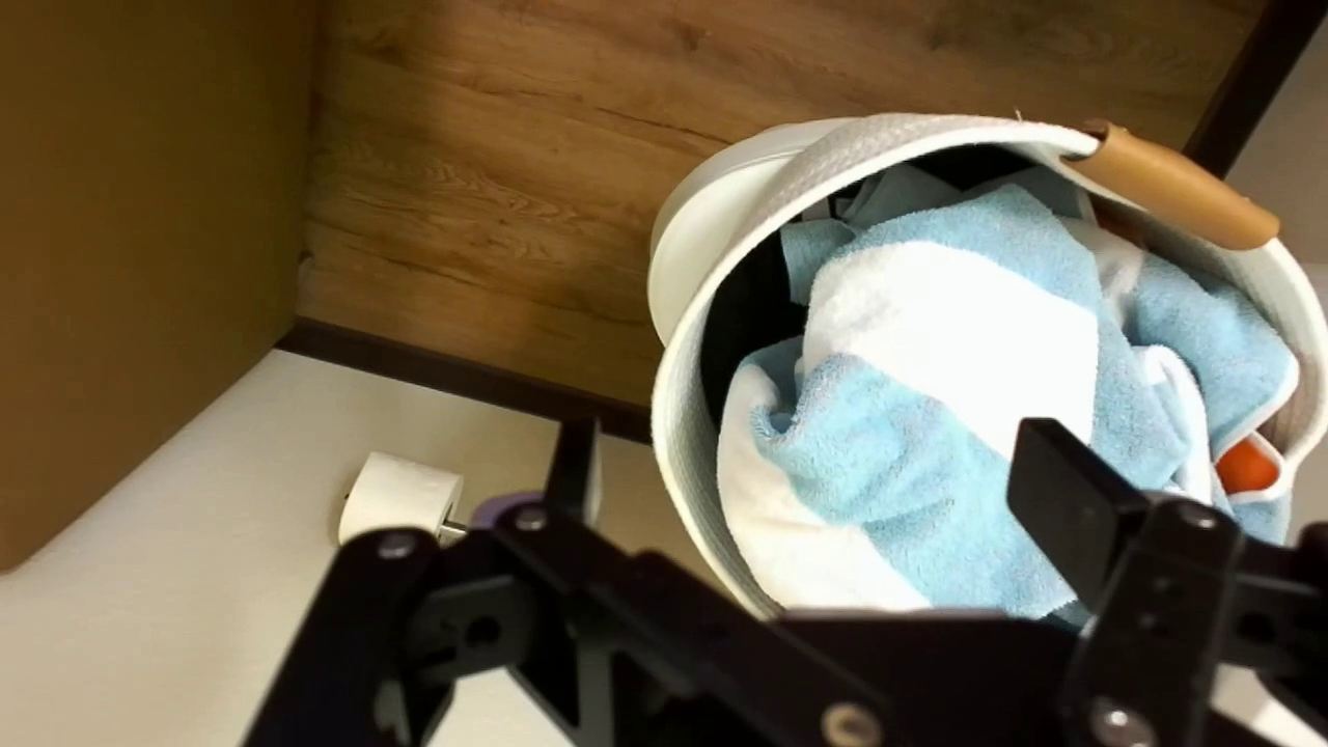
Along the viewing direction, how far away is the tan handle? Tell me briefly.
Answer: 409 mm.
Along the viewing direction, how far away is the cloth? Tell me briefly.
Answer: 429 mm.
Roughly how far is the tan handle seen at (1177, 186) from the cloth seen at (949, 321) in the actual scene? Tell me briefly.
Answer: Close to 136 mm.
